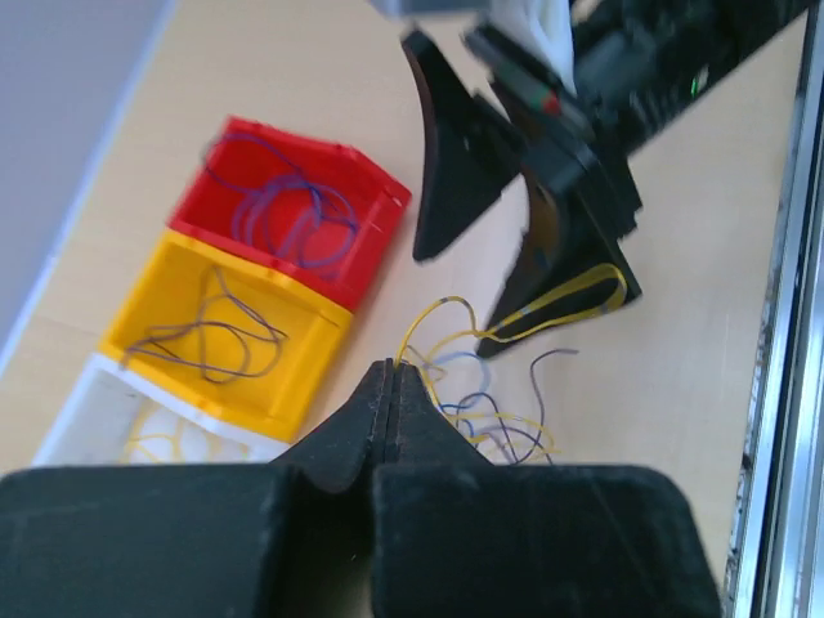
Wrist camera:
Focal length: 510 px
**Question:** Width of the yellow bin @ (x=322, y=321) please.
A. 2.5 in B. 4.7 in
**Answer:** B

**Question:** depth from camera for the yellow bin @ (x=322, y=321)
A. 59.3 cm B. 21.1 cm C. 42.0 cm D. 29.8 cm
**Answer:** C

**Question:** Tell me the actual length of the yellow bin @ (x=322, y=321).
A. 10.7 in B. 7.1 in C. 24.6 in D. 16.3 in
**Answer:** B

